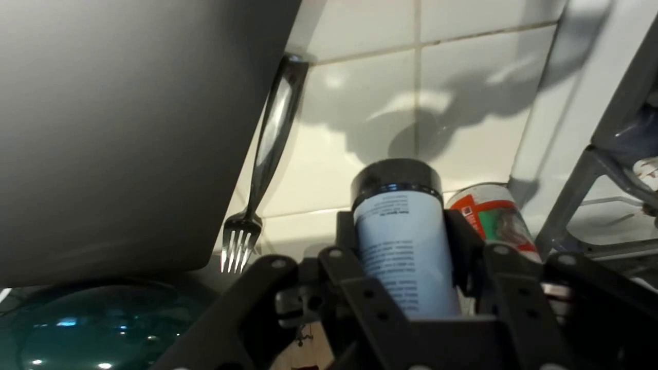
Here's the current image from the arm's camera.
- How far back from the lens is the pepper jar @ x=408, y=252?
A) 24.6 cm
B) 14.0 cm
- B
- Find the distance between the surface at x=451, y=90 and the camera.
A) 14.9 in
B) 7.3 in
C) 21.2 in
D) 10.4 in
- B
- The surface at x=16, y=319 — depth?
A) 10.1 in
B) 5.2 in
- A
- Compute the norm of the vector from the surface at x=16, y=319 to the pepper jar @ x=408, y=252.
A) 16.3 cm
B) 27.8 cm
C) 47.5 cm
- B
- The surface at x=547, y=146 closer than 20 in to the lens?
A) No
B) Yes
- B
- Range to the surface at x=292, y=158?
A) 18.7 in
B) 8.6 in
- B
